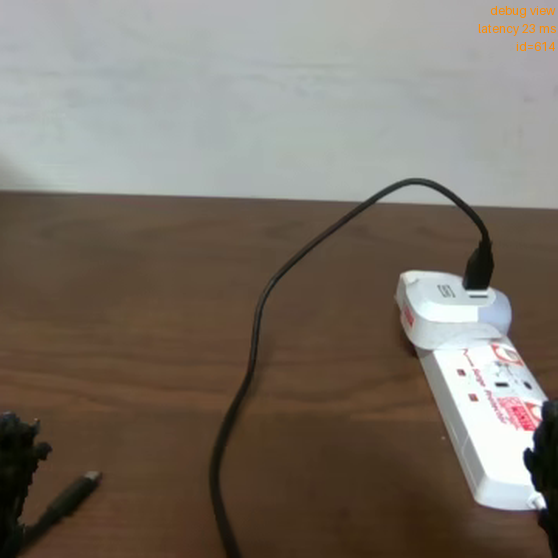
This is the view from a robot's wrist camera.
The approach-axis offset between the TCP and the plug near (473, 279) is 24.7 cm.
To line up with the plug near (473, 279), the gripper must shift right.
